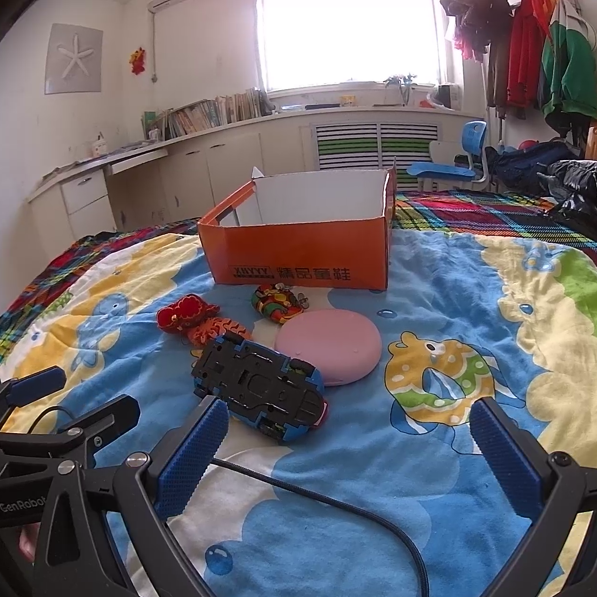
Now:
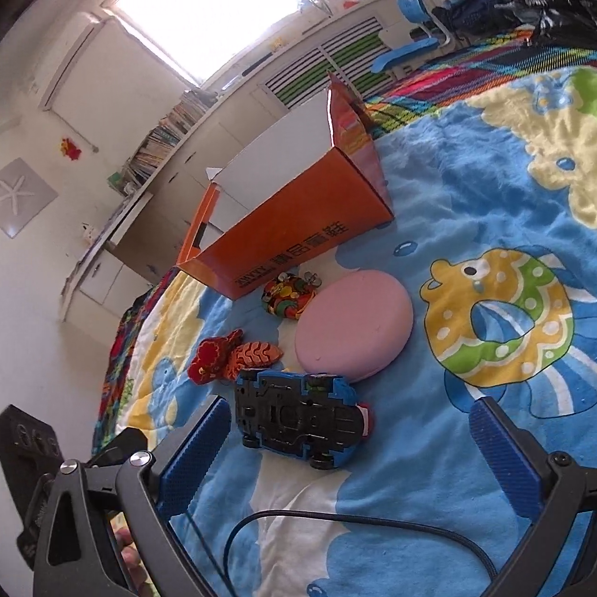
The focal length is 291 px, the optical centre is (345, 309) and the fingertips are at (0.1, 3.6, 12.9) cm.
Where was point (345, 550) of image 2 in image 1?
[268, 516]
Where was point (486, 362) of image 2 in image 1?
[426, 406]
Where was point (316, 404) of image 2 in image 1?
[290, 382]
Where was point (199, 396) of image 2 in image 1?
[146, 340]
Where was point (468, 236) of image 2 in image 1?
[436, 325]
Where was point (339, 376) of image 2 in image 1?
[318, 369]
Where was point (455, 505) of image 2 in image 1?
[378, 499]
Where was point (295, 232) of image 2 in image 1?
[312, 258]
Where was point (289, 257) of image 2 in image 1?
[292, 275]
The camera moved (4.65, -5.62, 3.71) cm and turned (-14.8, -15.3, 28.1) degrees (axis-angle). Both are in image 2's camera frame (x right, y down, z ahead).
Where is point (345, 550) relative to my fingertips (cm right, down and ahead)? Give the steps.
Same point in image 1: (268, 516)
Lens distortion: too large to triangulate
Estimated depth ~ 12.5 cm
Right of the camera ~ 0.0 cm
Down from the camera ~ 13.9 cm
Offset = (right, down, depth) - fingertips = (0.0, 13.9, 12.5) - (0.1, 3.6, 12.9) = (-0.1, 10.3, -0.4) cm
Would closing now pinch that exact spot? no
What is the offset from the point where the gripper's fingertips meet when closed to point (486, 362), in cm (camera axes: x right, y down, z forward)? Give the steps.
Same point in image 1: (426, 406)
Lens distortion: large, but it has little effect on this depth
Corrected for the turn = (426, 406) rotated by (14.8, 15.3, -28.1) degrees = (534, 264)
Disparity in y = 264 - 362 = -98 px
Pixels from centre = 264 - 309 = -45 px
Depth = (focal length * move down - pixels from centre * move ahead) / disparity = (291 * (-5.62) - (-45) * 3.71) / (-98) = (-1635.42 - (-166.95)) / (-98) = -1468.47 / (-98) = 15.0 cm
Right of the camera ~ 8.1 cm
Down from the camera ~ 3.0 cm
Offset = (right, down, depth) - fingertips = (8.1, 3.0, 15.0) - (0.1, 3.6, 12.9) = (8.0, -0.6, 2.1) cm
Would closing now pinch that exact spot? no
